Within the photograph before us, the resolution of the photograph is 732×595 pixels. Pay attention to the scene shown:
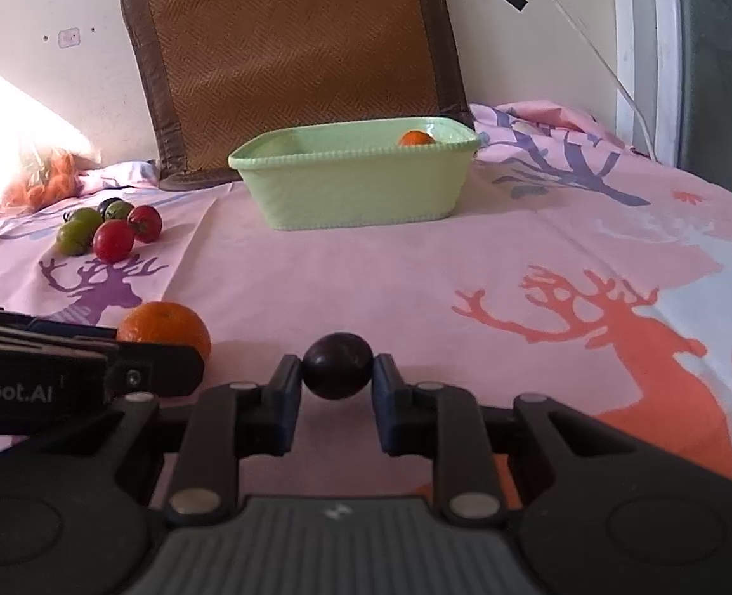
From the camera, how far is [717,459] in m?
0.125

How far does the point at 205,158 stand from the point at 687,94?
61.6 cm

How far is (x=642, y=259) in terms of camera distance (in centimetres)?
24.0

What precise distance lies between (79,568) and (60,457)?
0.025 meters

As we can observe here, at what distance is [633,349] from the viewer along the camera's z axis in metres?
0.179

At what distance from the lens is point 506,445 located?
0.091 m

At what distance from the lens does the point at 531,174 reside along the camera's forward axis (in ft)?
1.323

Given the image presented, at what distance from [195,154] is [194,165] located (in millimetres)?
16

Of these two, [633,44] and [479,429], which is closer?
[479,429]

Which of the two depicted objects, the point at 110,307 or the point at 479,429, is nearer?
the point at 479,429

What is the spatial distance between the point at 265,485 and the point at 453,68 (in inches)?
20.72

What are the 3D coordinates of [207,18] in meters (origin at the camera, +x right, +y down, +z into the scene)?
(-0.187, -0.332, 0.471)

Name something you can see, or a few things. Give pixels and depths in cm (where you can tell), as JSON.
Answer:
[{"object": "orange", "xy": [165, 333]}, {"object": "small dark round fruit", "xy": [337, 366], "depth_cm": 13.9}]

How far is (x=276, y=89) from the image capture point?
0.517 metres

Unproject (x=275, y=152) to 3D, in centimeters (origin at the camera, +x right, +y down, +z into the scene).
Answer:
(-8.1, -13.1, 40.9)

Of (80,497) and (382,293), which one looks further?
(382,293)

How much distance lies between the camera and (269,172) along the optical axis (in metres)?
0.288

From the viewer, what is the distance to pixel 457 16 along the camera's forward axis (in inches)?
20.06
